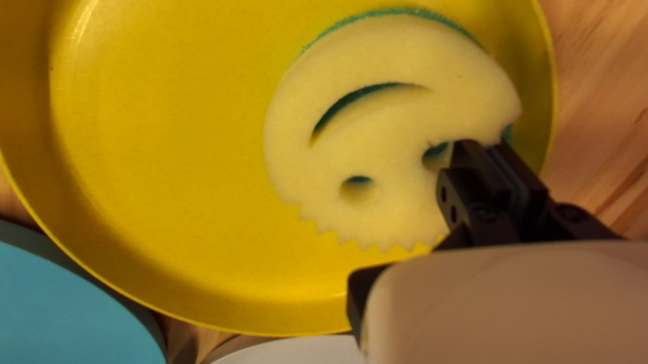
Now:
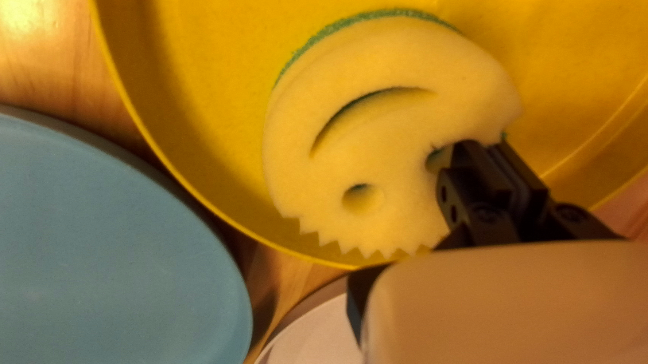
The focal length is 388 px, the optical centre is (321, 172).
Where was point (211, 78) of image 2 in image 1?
[115, 193]
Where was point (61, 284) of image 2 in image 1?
[14, 329]
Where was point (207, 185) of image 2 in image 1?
[114, 272]
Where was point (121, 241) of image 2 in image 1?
[59, 300]
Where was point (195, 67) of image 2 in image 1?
[101, 186]
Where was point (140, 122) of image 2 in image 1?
[52, 234]
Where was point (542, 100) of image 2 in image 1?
hidden
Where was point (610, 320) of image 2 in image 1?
on the gripper
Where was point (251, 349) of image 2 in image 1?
out of view
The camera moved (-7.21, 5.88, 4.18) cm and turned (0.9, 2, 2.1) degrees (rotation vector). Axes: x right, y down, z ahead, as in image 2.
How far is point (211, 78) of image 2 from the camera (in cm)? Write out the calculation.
Same point in image 1: (115, 193)
Lens distortion: small
Without the rotation = (115, 193) rotated by (-0.9, -2, -2.1) degrees = (98, 208)
Disparity in y = 208 - 78 = 130 px
Pixels from centre = 208 - 172 = 36 px
Depth = (focal length * move down - pixels from centre * move ahead) / disparity = (388 * 5.88 - 36 * 4.18) / 130 = (2281.44 - 150.48) / 130 = 2130.96 / 130 = 16.4 cm
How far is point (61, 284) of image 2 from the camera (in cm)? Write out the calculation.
Same point in image 1: (14, 329)
Lens distortion: small
Without the rotation = (14, 329) rotated by (-0.9, -2, -2.1) degrees = (-5, 353)
Disparity in y = 353 - 284 = 69 px
Pixels from centre = 353 - 172 = 181 px
Depth = (focal length * move down - pixels from centre * move ahead) / disparity = (388 * 5.88 - 181 * 4.18) / 69 = (2281.44 - 756.58) / 69 = 1524.86 / 69 = 22.1 cm
